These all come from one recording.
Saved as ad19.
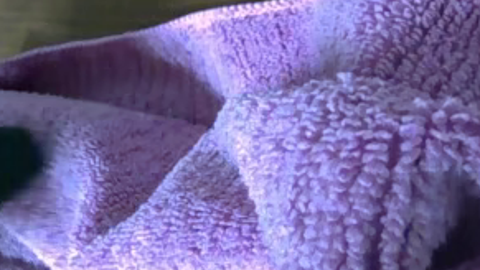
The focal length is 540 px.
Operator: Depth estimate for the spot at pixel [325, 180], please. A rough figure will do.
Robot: 8 centimetres
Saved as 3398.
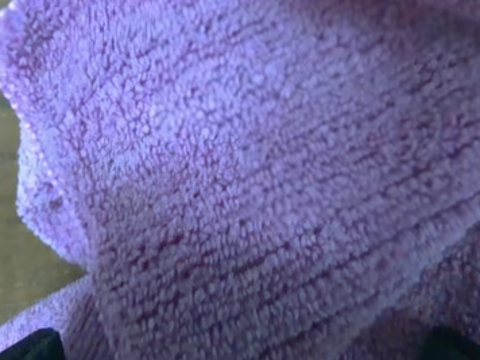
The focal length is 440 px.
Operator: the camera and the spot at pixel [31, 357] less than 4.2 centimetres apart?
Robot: no
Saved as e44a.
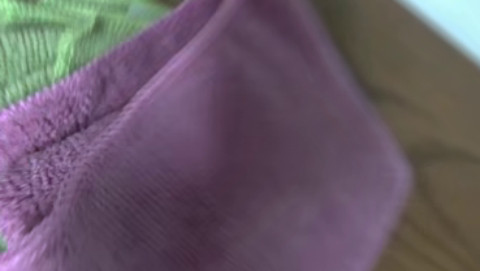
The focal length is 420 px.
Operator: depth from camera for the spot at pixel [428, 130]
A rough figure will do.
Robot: 28 centimetres
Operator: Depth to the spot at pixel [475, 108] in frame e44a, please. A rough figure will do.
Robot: 30 centimetres
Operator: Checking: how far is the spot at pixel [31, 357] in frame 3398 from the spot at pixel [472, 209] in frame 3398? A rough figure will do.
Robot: 9 centimetres
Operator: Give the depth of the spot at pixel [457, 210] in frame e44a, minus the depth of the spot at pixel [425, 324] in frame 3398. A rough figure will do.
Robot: 19 centimetres
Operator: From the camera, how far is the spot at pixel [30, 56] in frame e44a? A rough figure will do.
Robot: 21 centimetres
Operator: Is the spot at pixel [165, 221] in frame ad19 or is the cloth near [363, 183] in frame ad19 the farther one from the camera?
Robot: the spot at pixel [165, 221] in frame ad19
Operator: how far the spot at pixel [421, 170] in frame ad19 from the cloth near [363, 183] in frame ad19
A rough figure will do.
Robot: 1 centimetre
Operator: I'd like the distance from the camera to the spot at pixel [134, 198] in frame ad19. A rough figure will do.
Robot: 17 centimetres
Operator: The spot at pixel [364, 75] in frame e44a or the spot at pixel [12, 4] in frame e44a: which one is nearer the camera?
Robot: the spot at pixel [12, 4] in frame e44a
